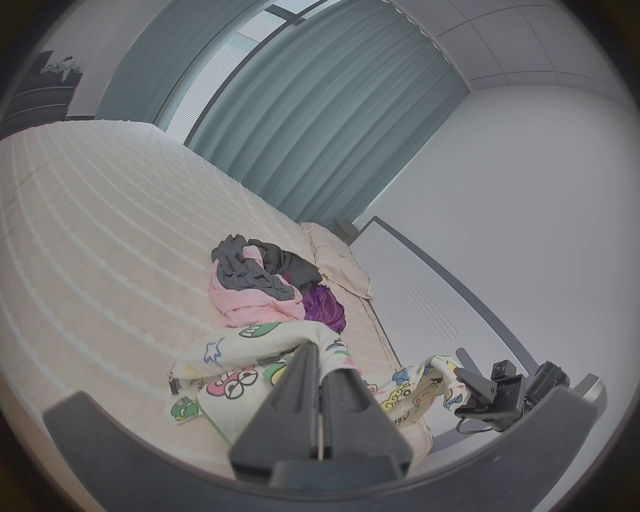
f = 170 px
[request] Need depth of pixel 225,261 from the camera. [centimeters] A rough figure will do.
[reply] ~42cm
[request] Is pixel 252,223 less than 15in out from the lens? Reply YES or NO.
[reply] NO
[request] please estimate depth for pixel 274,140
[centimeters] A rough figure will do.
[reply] ~128cm
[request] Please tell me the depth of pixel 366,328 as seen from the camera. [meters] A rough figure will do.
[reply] ~0.78m
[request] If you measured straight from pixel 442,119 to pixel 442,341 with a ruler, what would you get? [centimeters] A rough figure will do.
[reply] ~211cm
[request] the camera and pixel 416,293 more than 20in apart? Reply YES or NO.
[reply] YES
